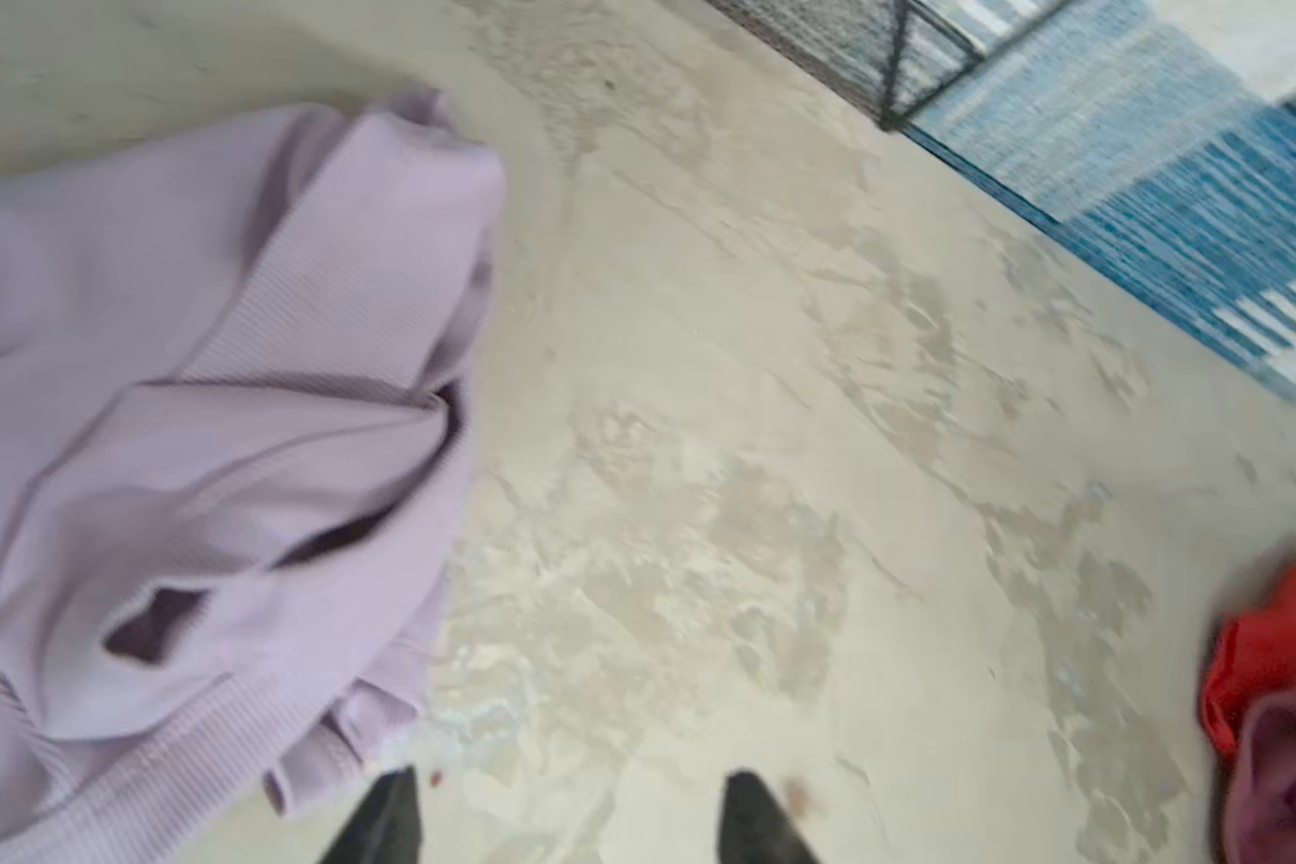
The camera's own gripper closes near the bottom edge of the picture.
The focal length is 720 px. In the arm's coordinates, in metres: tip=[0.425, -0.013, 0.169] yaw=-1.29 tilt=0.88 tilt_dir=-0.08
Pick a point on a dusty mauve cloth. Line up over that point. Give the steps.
Dusty mauve cloth: pixel (90, 443)
Where the gripper would land: (373, 738)
Error right in the image ~ -0.079 m
Error up in the image ~ 0.065 m
Image right, in the arm's axes = (cos(yaw), sin(yaw)) = (cos(-1.29), sin(-1.29)) = (0.277, -0.961)
Image up, in the arm's axes = (-sin(yaw), cos(yaw)) = (0.961, 0.277)
Move = error right * image right + error up * image up = -0.079 * (0.277, -0.961) + 0.065 * (0.961, 0.277) = (0.041, 0.094) m
Goal = tip + move = (0.425, -0.013) + (0.041, 0.094) = (0.466, 0.081) m
Distance to move = sqrt(0.041**2 + 0.094**2) = 0.103 m
Lined up before the move (within 0.02 m)? 0.103 >= 0.02, so no
